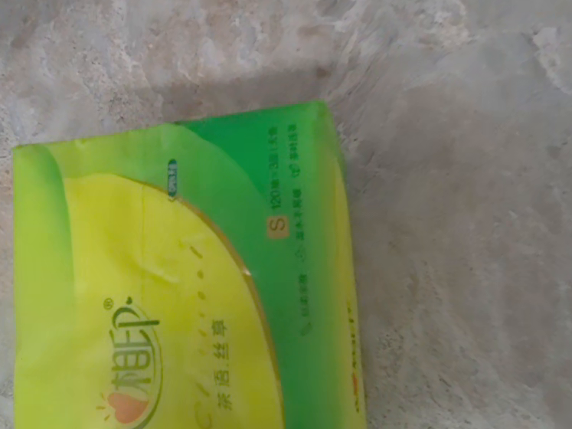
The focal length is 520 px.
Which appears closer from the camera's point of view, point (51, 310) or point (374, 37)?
point (51, 310)

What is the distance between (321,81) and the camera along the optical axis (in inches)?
8.32

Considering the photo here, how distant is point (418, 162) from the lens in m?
0.198

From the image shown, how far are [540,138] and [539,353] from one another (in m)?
0.070

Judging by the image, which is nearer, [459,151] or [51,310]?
[51,310]

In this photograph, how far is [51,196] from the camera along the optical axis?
0.498 ft

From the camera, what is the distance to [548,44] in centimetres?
19.7

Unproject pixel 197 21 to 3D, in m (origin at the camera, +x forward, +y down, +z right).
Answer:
(0.228, -0.078, -0.040)

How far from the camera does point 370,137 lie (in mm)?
203

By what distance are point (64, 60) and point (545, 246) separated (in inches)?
8.45

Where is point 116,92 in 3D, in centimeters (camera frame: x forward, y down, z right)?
(23.0, -5.0, -7.8)

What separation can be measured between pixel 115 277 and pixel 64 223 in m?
0.024

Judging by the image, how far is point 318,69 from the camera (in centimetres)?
21.2

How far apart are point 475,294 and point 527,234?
26 mm

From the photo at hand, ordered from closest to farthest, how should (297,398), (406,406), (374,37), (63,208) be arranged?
(297,398)
(63,208)
(406,406)
(374,37)

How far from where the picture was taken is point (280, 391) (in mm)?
129

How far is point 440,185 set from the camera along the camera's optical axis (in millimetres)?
195

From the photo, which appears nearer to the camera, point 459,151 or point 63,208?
point 63,208

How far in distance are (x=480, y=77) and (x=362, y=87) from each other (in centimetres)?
4.2

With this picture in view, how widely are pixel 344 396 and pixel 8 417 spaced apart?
0.534 feet

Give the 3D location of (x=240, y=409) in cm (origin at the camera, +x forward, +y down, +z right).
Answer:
(12.9, 4.7, -1.2)

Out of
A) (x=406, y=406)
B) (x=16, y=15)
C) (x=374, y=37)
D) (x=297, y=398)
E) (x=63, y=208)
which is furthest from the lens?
(x=16, y=15)

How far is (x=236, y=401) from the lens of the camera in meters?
0.130
